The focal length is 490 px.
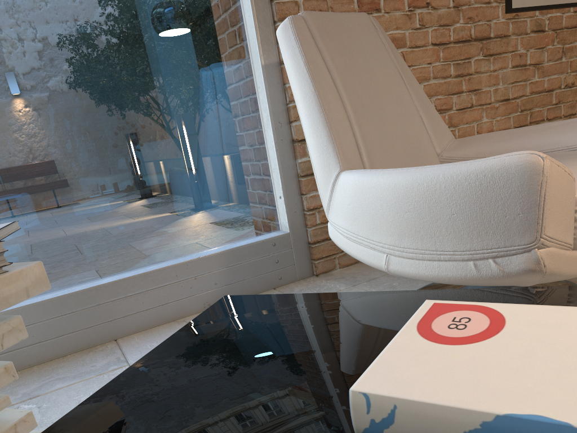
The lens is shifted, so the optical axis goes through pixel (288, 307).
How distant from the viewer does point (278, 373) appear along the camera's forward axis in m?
0.68

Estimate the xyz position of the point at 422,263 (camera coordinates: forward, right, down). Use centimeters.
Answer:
(117, 32, -11)

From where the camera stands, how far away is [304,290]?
2090mm

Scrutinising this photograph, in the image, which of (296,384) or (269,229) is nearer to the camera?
(296,384)

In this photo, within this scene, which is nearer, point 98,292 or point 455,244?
point 455,244

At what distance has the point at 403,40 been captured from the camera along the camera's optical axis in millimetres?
2154

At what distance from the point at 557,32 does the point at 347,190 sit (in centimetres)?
203

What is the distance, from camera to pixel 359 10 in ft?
6.65

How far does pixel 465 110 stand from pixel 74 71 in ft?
5.77

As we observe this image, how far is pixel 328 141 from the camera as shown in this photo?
58.3 inches

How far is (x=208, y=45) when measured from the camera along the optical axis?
188 cm

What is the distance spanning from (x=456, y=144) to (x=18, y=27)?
1.54 m

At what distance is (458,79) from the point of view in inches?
92.1

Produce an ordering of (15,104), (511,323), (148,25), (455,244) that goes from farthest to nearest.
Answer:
(148,25), (15,104), (455,244), (511,323)

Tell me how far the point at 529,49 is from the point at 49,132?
232cm

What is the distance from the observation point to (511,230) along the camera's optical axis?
38.9 inches

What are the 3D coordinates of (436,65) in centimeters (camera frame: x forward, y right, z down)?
(226, 68, -112)

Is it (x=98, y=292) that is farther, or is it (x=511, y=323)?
(x=98, y=292)

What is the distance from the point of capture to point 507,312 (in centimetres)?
61

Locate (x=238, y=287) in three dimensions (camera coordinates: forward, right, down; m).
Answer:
(2.10, -0.22, -0.09)

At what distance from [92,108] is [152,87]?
232 mm

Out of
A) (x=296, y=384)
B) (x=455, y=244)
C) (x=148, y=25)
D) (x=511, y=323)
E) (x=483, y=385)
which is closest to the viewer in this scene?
(x=483, y=385)

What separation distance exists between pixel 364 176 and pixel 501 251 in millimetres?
448
